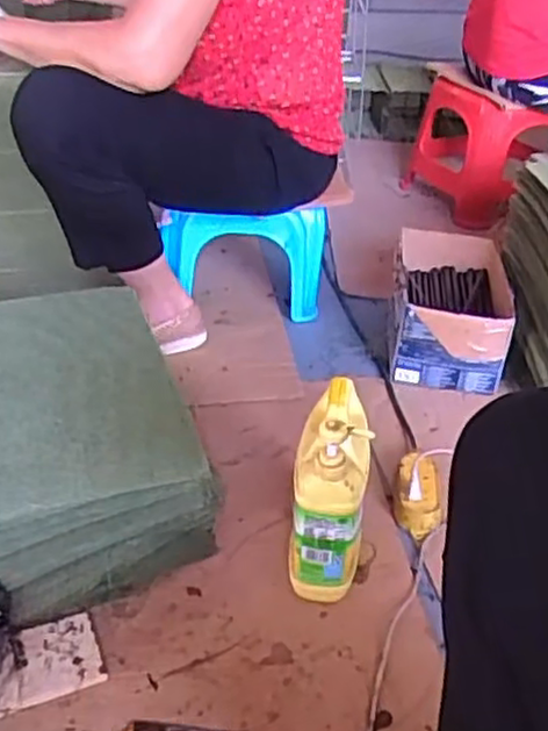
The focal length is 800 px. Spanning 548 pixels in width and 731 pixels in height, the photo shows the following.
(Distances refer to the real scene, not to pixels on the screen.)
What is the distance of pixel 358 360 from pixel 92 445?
0.602 metres

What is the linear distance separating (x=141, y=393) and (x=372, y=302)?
0.695 meters

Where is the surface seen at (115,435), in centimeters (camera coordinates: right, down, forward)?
(-15.7, 6.9, 81.1)

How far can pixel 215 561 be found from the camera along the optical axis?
0.947 m

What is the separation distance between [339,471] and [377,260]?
2.958ft

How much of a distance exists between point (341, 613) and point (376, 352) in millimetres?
514

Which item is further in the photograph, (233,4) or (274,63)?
(274,63)

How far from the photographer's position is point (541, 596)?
45.0cm

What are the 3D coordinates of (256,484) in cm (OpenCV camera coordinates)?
(-2.3, 15.3, 105.5)

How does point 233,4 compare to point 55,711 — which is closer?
point 55,711

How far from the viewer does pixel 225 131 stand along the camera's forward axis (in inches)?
42.73

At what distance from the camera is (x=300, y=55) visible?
1112mm

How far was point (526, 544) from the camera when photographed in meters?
0.457

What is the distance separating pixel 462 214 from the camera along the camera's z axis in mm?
1761

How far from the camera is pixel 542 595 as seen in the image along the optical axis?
0.450 metres

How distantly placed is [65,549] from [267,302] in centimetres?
69.4

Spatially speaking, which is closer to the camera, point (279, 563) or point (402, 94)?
point (279, 563)

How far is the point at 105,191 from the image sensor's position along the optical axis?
978 millimetres

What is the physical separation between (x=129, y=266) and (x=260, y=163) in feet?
0.798

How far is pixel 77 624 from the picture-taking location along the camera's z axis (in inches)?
33.87

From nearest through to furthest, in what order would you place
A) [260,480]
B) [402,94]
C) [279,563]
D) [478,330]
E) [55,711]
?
1. [55,711]
2. [279,563]
3. [260,480]
4. [478,330]
5. [402,94]

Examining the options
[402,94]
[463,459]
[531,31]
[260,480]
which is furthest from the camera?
[402,94]

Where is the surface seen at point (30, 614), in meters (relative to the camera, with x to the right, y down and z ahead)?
(-0.250, 0.256, 0.860)
